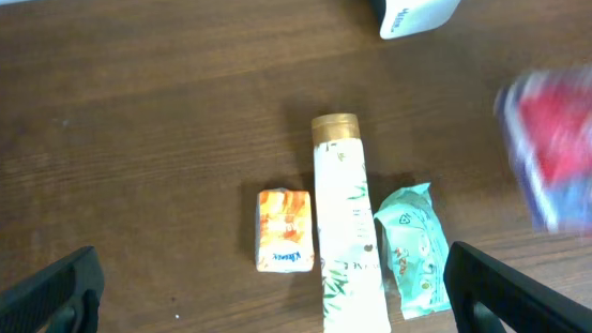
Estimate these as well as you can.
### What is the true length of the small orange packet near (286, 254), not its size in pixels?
7.7 cm

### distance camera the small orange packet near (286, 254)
33.3 cm

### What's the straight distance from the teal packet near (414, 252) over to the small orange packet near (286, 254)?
11.8 cm

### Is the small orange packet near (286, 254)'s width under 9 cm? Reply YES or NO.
YES

